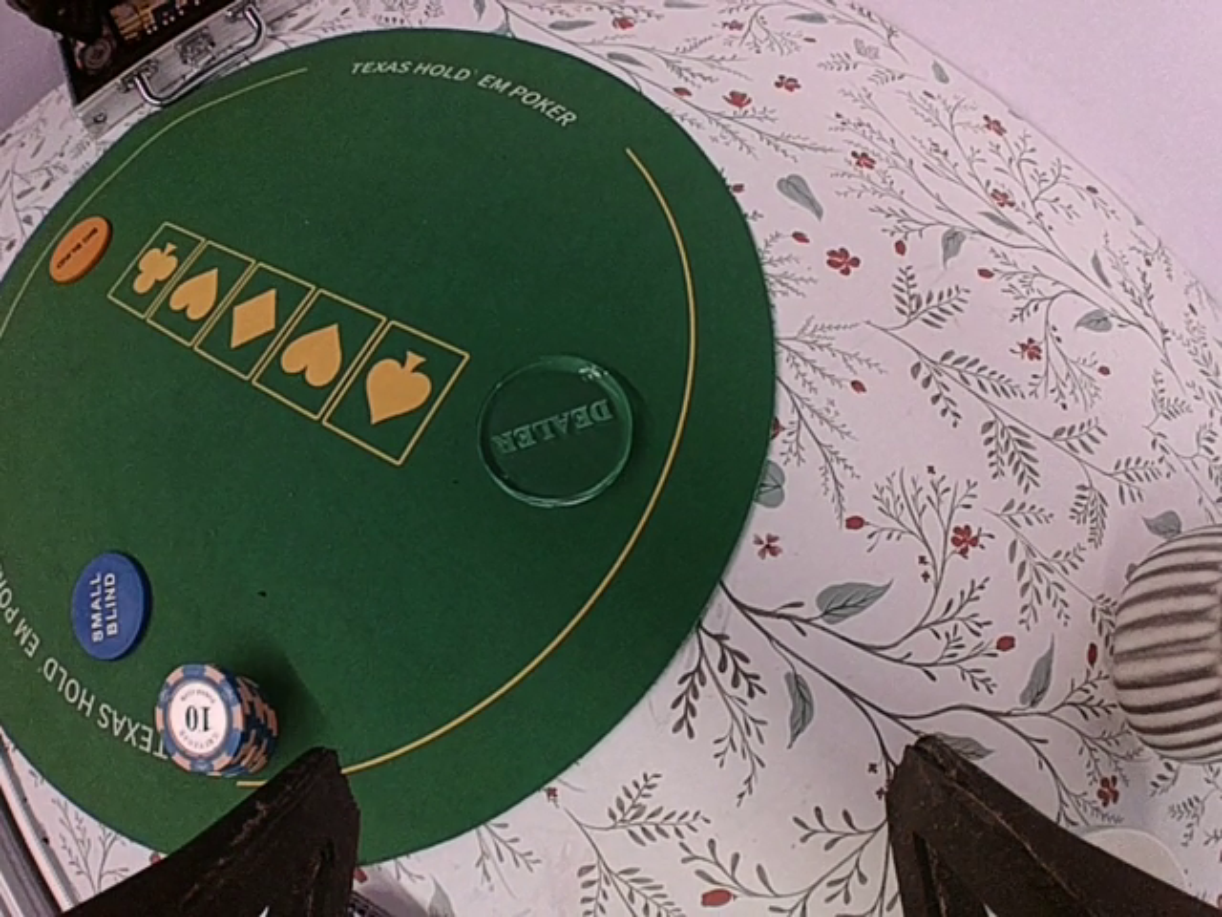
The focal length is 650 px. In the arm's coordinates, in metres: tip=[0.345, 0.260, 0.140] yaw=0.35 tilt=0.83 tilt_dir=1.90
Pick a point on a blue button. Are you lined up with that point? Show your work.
Blue button: pixel (111, 591)
Where the gripper would land if lowered vertically: (614, 745)
Offset right in the picture ≈ -0.218 m
Offset up in the picture ≈ 0.047 m
Picture right, in the arm's axes = (cos(yaw), sin(yaw)) = (cos(0.35), sin(0.35)) = (0.939, 0.343)
Picture up, in the arm's axes = (-sin(yaw), cos(yaw)) = (-0.343, 0.939)
Move = offset right × picture right + offset up × picture up = -0.218 × (0.939, 0.343) + 0.047 × (-0.343, 0.939) = (-0.221, -0.031) m
Goal = tip + move = (0.345, 0.260) + (-0.221, -0.031) = (0.124, 0.229) m
Length of the move = √((-0.221)² + (-0.031)²) = 0.223 m
Lined up (within 0.02 m)? 0.223 ≥ 0.02, so no
